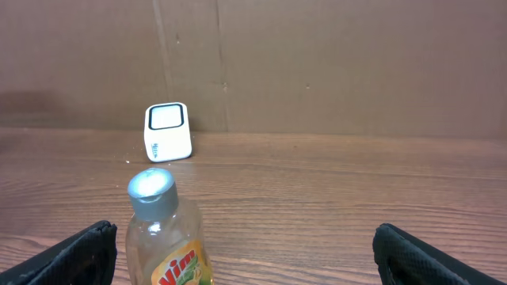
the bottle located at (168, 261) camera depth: 18 cm
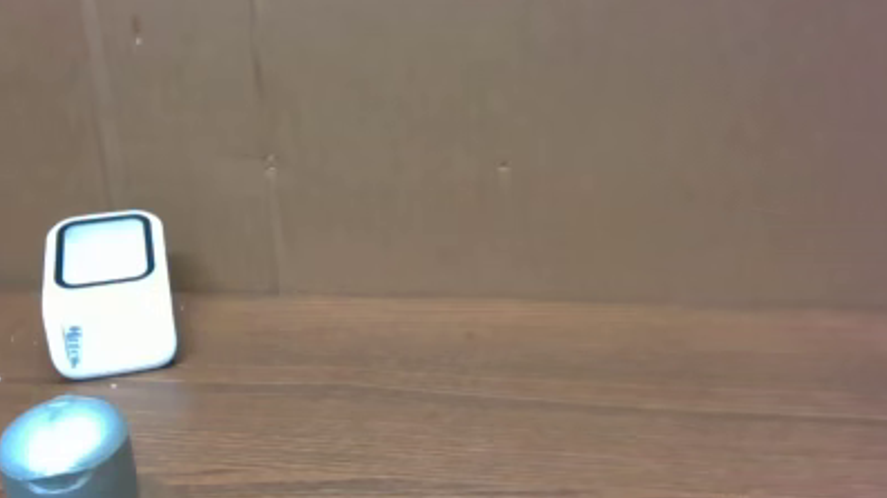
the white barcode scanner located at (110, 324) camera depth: 51 cm
